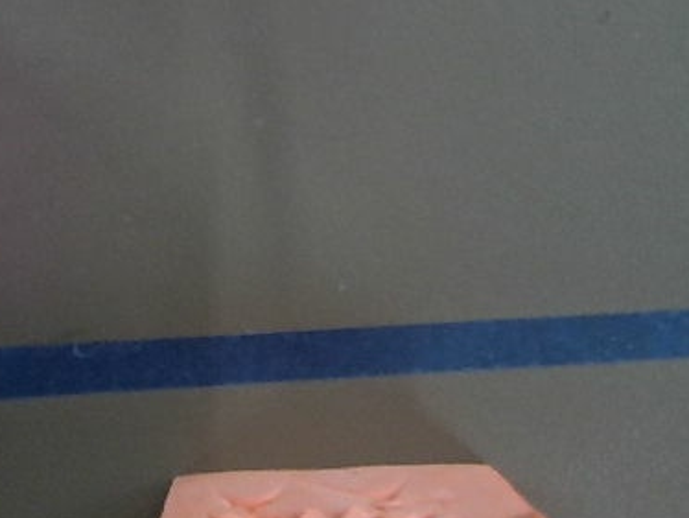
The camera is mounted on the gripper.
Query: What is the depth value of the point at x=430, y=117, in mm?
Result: 165 millimeters.
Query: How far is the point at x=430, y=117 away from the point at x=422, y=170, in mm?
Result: 10 millimeters.
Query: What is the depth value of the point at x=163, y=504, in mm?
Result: 161 millimeters.
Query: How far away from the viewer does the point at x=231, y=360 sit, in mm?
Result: 161 millimeters.
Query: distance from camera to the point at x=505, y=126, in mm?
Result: 167 millimeters.
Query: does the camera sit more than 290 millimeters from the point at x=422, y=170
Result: No.
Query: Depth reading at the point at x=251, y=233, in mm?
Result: 161 millimeters.
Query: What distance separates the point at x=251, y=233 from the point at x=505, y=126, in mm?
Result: 53 millimeters.
